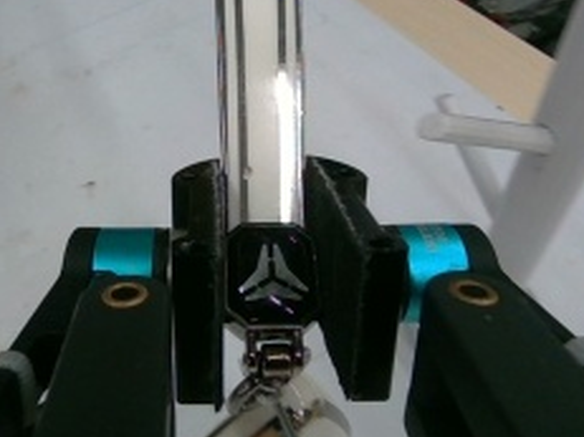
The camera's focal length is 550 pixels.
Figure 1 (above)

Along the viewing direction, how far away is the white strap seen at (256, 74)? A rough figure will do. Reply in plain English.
Relative to the camera, the white strap seen at (256, 74) sits at a depth of 12 centimeters.
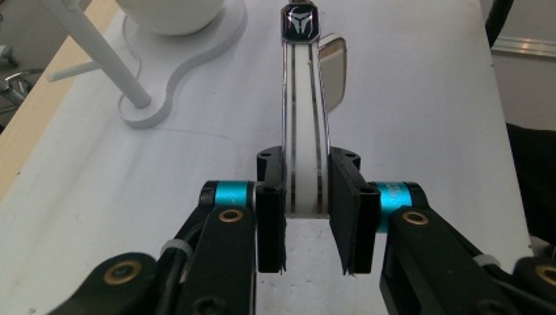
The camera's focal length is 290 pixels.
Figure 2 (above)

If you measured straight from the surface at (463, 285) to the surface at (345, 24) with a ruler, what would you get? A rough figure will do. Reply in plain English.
Going straight from the surface at (463, 285) to the surface at (345, 24) covers 38 centimeters.
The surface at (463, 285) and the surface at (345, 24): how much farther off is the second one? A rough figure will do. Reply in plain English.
Compared with the surface at (463, 285), the surface at (345, 24) is farther from the lens by 32 centimeters.
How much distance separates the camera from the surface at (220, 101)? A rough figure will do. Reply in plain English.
The range from the camera to the surface at (220, 101) is 33 centimeters.
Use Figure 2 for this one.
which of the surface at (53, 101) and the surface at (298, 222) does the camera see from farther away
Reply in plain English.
Between the surface at (53, 101) and the surface at (298, 222), the one lying at greater depth is the surface at (53, 101).
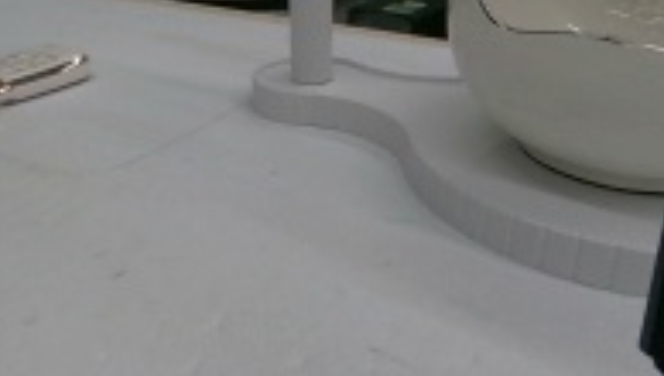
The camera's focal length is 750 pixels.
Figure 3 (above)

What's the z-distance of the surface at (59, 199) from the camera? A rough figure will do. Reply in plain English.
The surface at (59, 199) appears at a camera distance of 27 centimeters.
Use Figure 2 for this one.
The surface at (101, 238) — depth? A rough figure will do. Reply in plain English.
The range from the camera to the surface at (101, 238) is 27 centimeters.
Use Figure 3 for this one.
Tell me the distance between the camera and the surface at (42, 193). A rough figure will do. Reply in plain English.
The distance between the lens and the surface at (42, 193) is 28 centimeters.
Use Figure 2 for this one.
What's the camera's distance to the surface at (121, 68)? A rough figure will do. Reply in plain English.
The surface at (121, 68) has a depth from the camera of 27 centimeters.
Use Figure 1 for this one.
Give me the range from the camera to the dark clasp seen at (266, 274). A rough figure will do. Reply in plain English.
The dark clasp seen at (266, 274) sits 10 centimeters from the camera.
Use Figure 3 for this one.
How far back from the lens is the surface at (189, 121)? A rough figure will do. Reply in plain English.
Measured from the camera, the surface at (189, 121) is 35 centimeters away.
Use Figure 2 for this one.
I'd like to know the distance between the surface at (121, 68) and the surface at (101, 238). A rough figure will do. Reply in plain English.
Going straight from the surface at (121, 68) to the surface at (101, 238) covers 16 centimeters.
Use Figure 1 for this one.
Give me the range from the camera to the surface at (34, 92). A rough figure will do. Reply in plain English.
Relative to the camera, the surface at (34, 92) sits at a depth of 39 centimeters.
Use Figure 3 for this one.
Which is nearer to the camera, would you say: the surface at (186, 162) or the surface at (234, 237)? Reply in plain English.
Between the surface at (234, 237) and the surface at (186, 162), the nearer to the camera turns out to be the surface at (234, 237).
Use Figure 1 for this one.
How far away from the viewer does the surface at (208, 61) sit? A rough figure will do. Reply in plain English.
The distance between the lens and the surface at (208, 61) is 40 centimeters.
